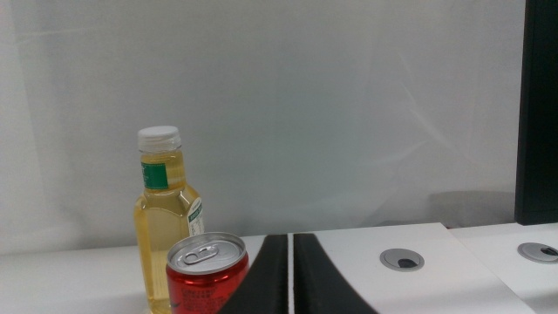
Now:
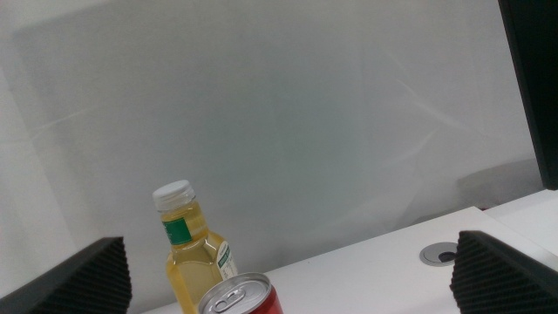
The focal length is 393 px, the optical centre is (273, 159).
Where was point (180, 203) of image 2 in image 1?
[164, 148]
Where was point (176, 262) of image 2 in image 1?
[145, 207]
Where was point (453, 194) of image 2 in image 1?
[423, 206]
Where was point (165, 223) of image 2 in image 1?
[144, 165]
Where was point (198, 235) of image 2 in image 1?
[174, 185]
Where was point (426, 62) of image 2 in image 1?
[435, 73]
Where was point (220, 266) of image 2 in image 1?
[189, 220]
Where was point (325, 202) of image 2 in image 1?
[302, 185]
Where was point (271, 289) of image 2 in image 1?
[245, 254]
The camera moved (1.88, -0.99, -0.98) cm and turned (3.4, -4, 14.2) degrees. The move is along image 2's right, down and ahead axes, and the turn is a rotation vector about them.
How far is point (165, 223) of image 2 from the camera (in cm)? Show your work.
Match in image 1: (144, 165)
Lens distortion: small
Corrected for the turn = (144, 165) rotated by (-3.4, 4, -14.2) degrees = (181, 215)
Shift in x = 181 - 165 = 16 px
Pixels from centre = 181 - 273 = -92 px
Depth = (focal length · move right - pixels from centre · move ahead) / shift = (393 · 1.88 - (-92) · (-0.98)) / 16 = (738.84 - 90.16) / 16 = 648.68 / 16 = 40.5 cm
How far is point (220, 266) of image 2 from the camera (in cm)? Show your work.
Match in image 1: (189, 220)
Lens distortion: small
Corrected for the turn = (189, 220) rotated by (-3.4, 4, -14.2) degrees = (237, 259)
Shift in x = 237 - 220 = 17 px
Pixels from centre = 237 - 273 = -36 px
Depth = (focal length · move right - pixels from centre · move ahead) / shift = (393 · 1.88 - (-36) · (-0.98)) / 17 = (738.84 - 35.28) / 17 = 703.56 / 17 = 41.4 cm
